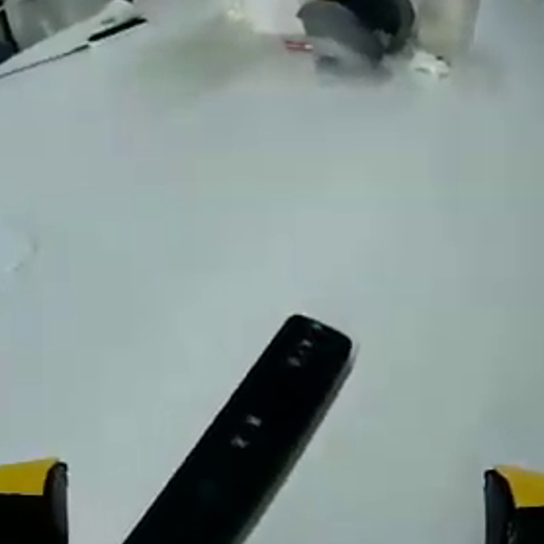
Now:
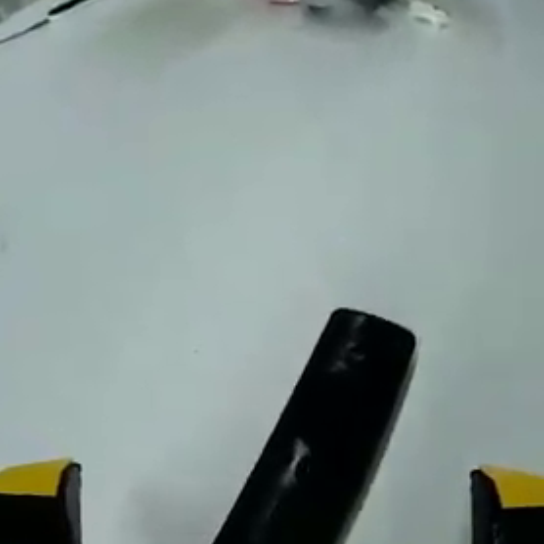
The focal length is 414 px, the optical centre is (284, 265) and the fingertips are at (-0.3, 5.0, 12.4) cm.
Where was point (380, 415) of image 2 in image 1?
[315, 403]
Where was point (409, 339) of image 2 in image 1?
[347, 343]
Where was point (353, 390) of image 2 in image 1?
[296, 380]
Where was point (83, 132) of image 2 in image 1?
[112, 155]
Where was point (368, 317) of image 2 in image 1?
[321, 326]
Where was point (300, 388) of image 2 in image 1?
[251, 375]
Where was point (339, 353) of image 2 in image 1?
[292, 350]
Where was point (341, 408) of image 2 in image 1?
[283, 393]
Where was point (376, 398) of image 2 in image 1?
[314, 388]
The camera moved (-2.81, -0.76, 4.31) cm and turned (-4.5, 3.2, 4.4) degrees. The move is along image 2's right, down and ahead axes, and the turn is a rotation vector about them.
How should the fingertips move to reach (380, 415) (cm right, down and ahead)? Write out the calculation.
Match in image 1: (315, 403)
Lens distortion: large, but it has little effect on this depth
Corrected for the turn = (315, 403) rotated by (4.5, -3.2, -4.4) degrees = (300, 366)
Disparity in x = 300 - 380 = -80 px
Pixels from centre = 300 - 284 = 16 px
Depth = (focal length * move right - pixels from centre * move ahead) / disparity = (414 * (-2.81) - 16 * 4.31) / (-80) = (-1163.34 - 68.96) / (-80) = -1232.3 / (-80) = 15.4 cm
Right of the camera ~ 3.8 cm
Down from the camera ~ 6.0 cm
From the fingertips = (right, down, depth) - fingertips = (3.8, 6.0, 15.4) - (-0.3, 5.0, 12.4) = (4.1, 1.0, 3.0) cm
Would the fingertips close on that exact spot? no
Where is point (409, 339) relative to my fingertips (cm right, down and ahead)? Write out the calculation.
Match in image 1: (347, 343)
Lens distortion: small
Corrected for the turn = (347, 343) rotated by (4.5, -3.2, -4.4) degrees = (327, 305)
Disparity in x = 327 - 409 = -82 px
Pixels from centre = 327 - 284 = 43 px
Depth = (focal length * move right - pixels from centre * move ahead) / disparity = (414 * (-2.81) - 43 * 4.31) / (-82) = (-1163.34 - 185.33) / (-82) = -1348.67 / (-82) = 16.4 cm
Right of the camera ~ 5.1 cm
Down from the camera ~ 3.0 cm
From the fingertips = (right, down, depth) - fingertips = (5.1, 3.0, 16.4) - (-0.3, 5.0, 12.4) = (5.4, -2.0, 4.0) cm
Would the fingertips close on that exact spot? no
